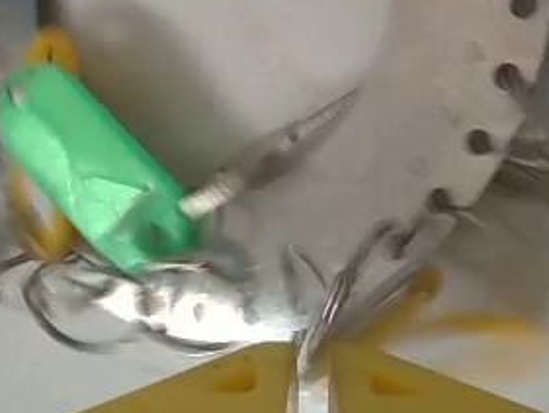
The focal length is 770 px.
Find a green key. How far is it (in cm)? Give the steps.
Position in the image: (83, 165)
Endpoints: (10, 79), (173, 257)
Size in the image = sqrt((173 - 10)^2 + (257 - 79)^2) = 241 px
Actual size: about 4.7 cm
Depth = focal length * actual size / size in the image = 770 * 4.7 / 241 = 15.0 cm
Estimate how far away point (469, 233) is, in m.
0.140
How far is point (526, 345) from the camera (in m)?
0.137
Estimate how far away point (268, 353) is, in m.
0.086
